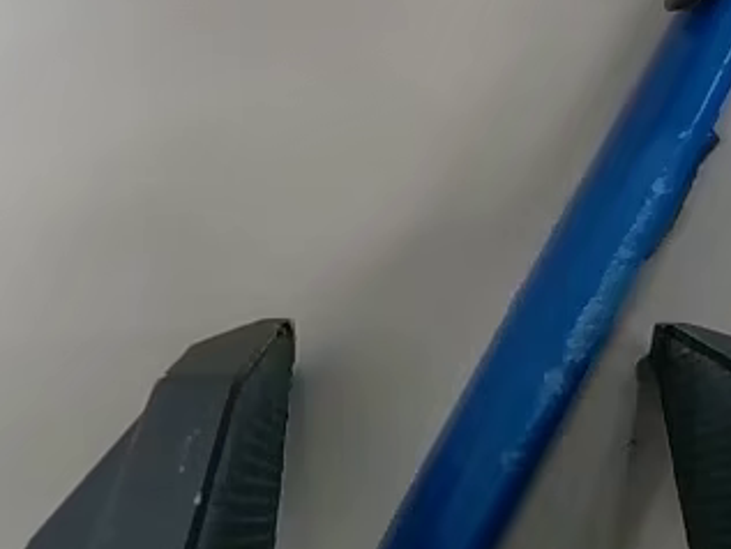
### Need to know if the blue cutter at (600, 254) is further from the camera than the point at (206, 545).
Yes

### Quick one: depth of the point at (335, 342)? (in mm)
Approximately 112 mm.

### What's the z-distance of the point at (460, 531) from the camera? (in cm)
I'd estimate 9.1 cm.

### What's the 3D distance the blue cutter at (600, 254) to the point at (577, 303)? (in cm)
Straight line: 0.7 cm.

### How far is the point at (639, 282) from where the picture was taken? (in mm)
Looks like 111 mm.

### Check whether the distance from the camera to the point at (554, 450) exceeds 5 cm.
Yes

